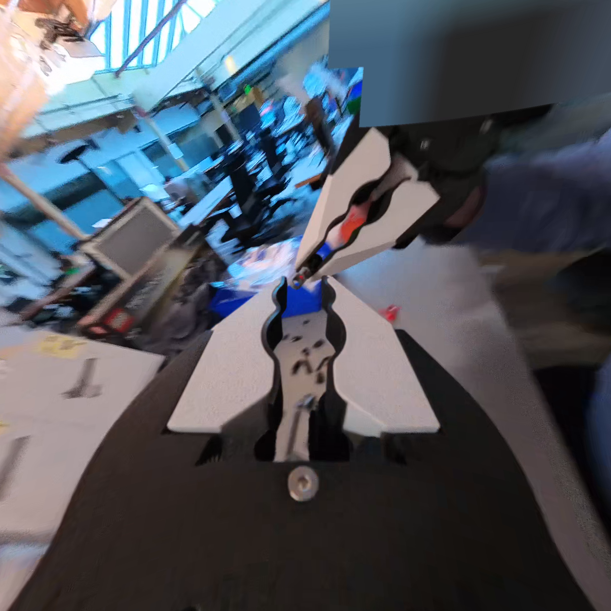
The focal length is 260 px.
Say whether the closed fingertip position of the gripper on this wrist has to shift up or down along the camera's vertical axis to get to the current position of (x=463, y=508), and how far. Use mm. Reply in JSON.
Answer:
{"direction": "down", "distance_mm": 52}

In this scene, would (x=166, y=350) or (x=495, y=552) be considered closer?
(x=495, y=552)

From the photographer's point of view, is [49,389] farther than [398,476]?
Yes

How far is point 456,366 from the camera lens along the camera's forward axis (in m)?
0.36

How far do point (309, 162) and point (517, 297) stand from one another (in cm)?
156.7

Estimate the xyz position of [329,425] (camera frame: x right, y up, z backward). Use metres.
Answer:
(0.036, -0.176, -0.374)

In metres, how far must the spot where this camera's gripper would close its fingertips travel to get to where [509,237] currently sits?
0.27

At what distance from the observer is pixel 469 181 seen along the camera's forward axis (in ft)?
0.56

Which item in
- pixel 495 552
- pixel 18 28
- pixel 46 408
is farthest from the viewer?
pixel 18 28

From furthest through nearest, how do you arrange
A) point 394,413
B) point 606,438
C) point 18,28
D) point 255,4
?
point 255,4
point 18,28
point 606,438
point 394,413

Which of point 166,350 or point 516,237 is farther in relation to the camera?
point 166,350

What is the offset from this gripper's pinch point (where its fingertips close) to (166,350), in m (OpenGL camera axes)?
(-0.305, -0.115, -0.412)

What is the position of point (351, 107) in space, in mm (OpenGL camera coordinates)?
(419, 1810, -2338)

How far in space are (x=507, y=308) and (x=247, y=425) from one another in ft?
4.83

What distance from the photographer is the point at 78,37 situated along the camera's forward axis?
123.39 inches

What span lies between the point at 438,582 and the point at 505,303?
1.49 metres

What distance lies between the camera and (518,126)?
7.099ft

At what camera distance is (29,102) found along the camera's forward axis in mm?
3928

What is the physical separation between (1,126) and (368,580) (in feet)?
22.95

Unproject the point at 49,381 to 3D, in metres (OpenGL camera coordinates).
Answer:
(-0.357, -0.106, -0.357)

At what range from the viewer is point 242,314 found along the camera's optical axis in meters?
0.10

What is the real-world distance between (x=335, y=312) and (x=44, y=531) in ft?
1.26

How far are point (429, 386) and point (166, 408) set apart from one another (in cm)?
7.2

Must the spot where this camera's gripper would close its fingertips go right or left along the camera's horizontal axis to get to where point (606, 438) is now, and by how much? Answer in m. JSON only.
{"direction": "right", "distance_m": 0.283}

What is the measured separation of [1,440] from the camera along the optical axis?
296mm

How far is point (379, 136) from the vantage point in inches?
6.50

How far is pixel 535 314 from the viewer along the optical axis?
1.11 m
